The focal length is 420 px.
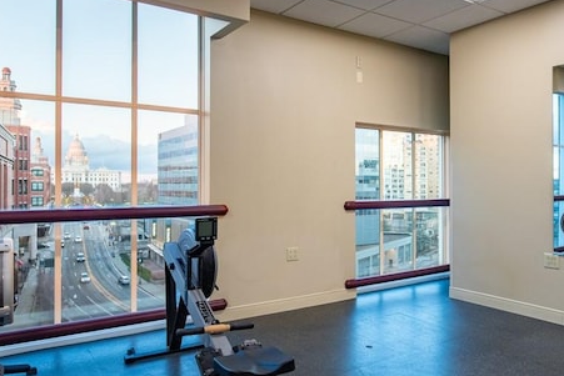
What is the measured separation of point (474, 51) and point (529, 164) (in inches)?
56.5

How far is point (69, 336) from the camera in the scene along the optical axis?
11.6ft

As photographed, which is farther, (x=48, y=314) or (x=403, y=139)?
(x=403, y=139)

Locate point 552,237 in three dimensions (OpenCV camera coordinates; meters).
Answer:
(2.63, 0.49, 4.11)

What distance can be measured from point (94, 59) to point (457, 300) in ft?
14.9

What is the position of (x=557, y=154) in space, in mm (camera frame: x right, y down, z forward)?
(2676, -329, 4093)

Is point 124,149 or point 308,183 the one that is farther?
point 308,183

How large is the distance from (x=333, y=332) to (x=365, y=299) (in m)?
1.24

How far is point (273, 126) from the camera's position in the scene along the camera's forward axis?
443 centimetres

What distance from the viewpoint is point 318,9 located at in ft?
14.1

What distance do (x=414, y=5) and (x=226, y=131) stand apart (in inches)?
88.8

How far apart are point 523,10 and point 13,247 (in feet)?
16.3

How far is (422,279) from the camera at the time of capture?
578 cm

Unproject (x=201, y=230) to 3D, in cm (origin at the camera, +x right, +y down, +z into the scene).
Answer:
(-52, 27, 274)

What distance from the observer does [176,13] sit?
4078mm

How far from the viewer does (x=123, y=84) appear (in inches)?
150

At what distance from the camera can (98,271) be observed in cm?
373

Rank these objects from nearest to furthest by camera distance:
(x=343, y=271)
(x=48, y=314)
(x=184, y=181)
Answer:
(x=48, y=314) → (x=184, y=181) → (x=343, y=271)

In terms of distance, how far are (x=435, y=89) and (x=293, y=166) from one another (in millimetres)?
2595

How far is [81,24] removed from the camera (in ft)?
11.9

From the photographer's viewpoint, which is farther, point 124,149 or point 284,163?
point 284,163

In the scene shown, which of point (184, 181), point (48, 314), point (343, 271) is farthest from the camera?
point (343, 271)

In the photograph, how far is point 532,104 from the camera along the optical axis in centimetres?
424
